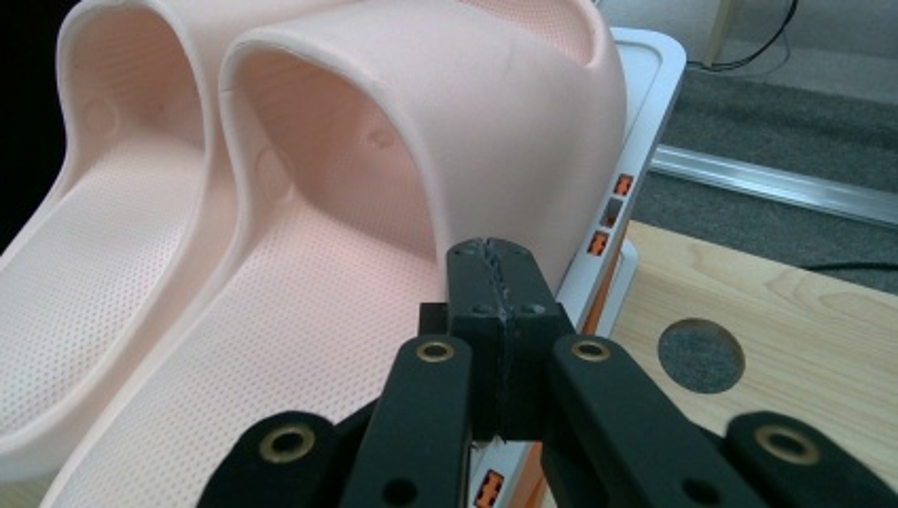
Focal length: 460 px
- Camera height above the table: 308 mm
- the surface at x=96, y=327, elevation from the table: 173 mm
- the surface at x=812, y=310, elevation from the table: 0 mm
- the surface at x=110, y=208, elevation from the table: 176 mm
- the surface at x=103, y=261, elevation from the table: 174 mm
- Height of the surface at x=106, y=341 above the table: 172 mm
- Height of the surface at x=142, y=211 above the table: 174 mm
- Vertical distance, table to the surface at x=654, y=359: 0 mm
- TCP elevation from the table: 211 mm
